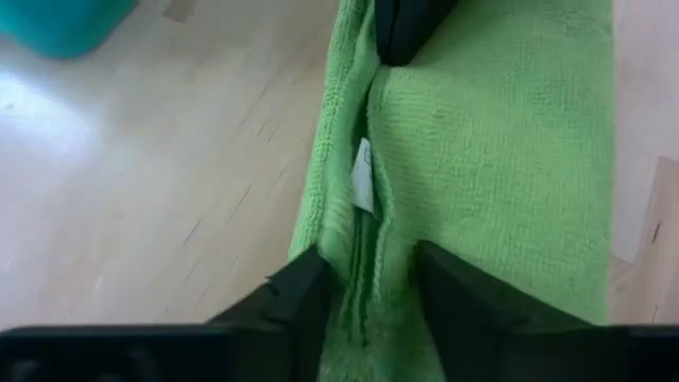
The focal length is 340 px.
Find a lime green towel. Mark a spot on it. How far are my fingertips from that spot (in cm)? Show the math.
Where the fingertips would meet: pixel (374, 254), depth ≈ 11.0 cm
Lime green towel: pixel (484, 121), depth ≈ 11.3 cm
Forward = object depth − fingertip depth = 11.3 − 11.0 = 0.3 cm
Right of the fingertips ≈ 3.7 cm
Down from the fingertips ≈ -4.3 cm
Straight-line distance = √(forward² + right² + down²) = √(0.3² + 3.7² + (-4.3)²) = 5.7 cm
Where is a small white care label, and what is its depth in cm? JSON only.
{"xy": [362, 174], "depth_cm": 10.2}
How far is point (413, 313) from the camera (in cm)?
10.0
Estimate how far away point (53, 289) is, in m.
0.118
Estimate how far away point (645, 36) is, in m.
0.151
